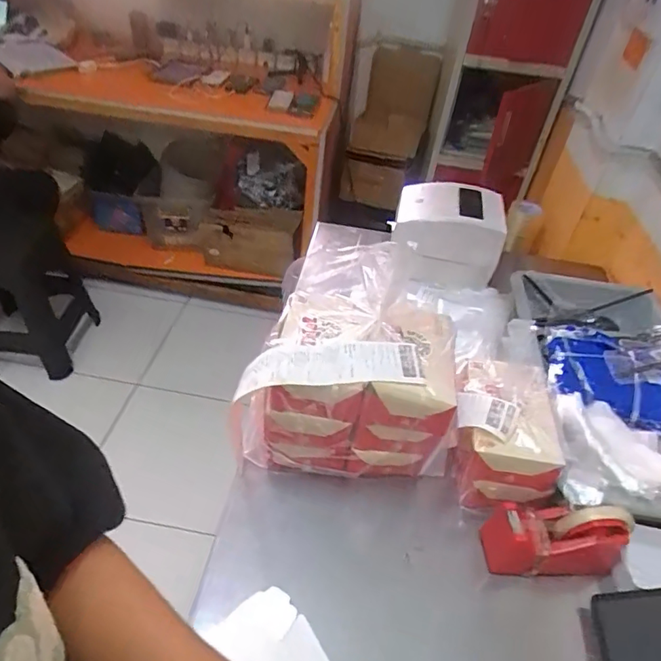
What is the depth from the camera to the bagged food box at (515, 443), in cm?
70.3
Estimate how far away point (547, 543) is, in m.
0.592
